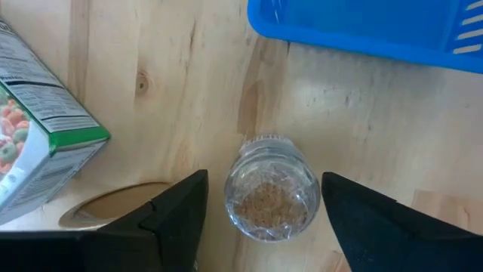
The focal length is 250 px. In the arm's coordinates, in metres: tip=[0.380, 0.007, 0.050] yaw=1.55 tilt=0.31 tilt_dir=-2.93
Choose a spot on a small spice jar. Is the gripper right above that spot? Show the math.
Small spice jar: pixel (272, 190)
Going straight down, the gripper lands at: (266, 180)
Gap right in the image ≈ 0.002 m
Gap up in the image ≈ 0.002 m
Image right, in the arm's axes = (cos(yaw), sin(yaw)) = (cos(1.55), sin(1.55)) = (0.021, 1.000)
Image up, in the arm's axes = (-sin(yaw), cos(yaw)) = (-1.000, 0.021)
Move = gap right × image right + gap up × image up = 0.002 × (0.021, 1.000) + 0.002 × (-1.000, 0.021) = (-0.002, 0.002) m
New position = tip + move = (0.380, 0.007) + (-0.002, 0.002) = (0.378, 0.009) m
Distance to move = √((-0.002)² + 0.002²) = 0.003 m
Lined up (within 0.02 m)? 0.003 < 0.02, so yes
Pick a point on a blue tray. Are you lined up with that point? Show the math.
Blue tray: pixel (370, 31)
Going straight down, the gripper lands at: (266, 180)
Gap right in the image ≈ 0.056 m
Gap up in the image ≈ 0.076 m
Image right, in the arm's axes = (cos(yaw), sin(yaw)) = (cos(1.55), sin(1.55)) = (0.021, 1.000)
Image up, in the arm's axes = (-sin(yaw), cos(yaw)) = (-1.000, 0.021)
Move = gap right × image right + gap up × image up = 0.056 × (0.021, 1.000) + 0.076 × (-1.000, 0.021) = (-0.075, 0.058) m
New position = tip + move = (0.380, 0.007) + (-0.075, 0.058) = (0.305, 0.065) m
Distance to move = √((-0.075)² + 0.058²) = 0.095 m
Lined up (within 0.02 m)? 0.095 ≥ 0.02, so no
